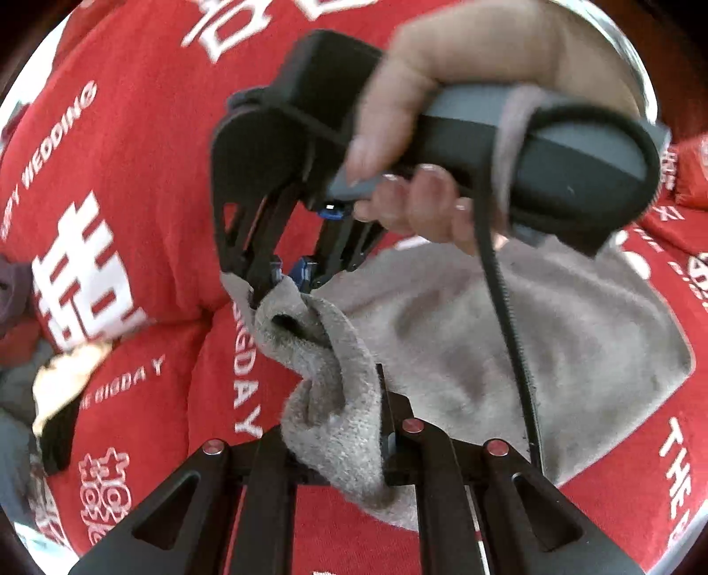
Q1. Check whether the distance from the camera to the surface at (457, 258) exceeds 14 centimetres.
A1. yes

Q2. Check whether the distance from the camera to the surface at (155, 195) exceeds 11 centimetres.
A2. yes

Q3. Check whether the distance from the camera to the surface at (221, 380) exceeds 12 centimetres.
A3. yes

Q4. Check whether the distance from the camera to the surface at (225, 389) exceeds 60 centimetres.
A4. no

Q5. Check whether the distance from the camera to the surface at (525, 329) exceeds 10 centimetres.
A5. yes

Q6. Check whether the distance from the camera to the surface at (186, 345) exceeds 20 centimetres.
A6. yes

